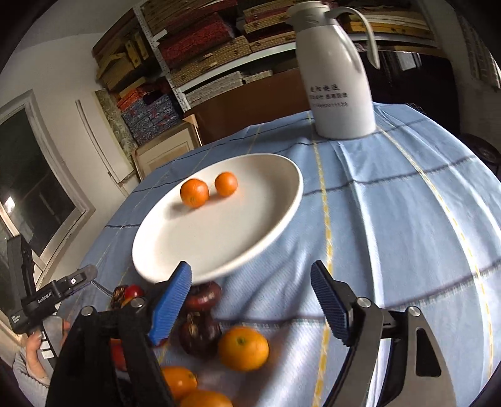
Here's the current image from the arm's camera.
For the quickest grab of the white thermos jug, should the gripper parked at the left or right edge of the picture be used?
Right

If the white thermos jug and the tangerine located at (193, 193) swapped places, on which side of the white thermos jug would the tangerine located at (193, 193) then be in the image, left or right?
Right

